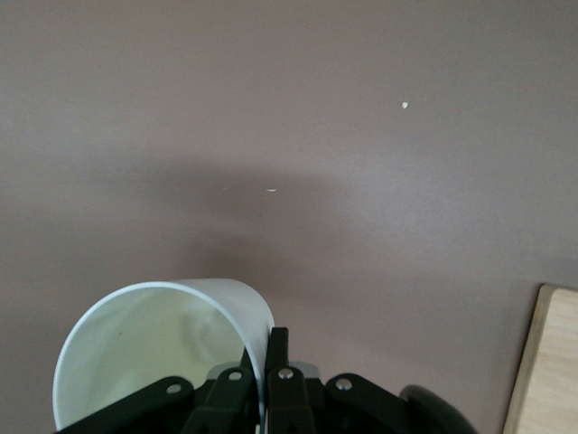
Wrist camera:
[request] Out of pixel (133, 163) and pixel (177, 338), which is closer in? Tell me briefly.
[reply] Pixel (177, 338), it seems.
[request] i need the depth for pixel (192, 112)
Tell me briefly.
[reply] Somewhere near 0.292m.
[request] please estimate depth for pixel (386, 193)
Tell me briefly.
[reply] About 0.283m.
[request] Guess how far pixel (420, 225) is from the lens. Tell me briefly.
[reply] Around 0.282m.
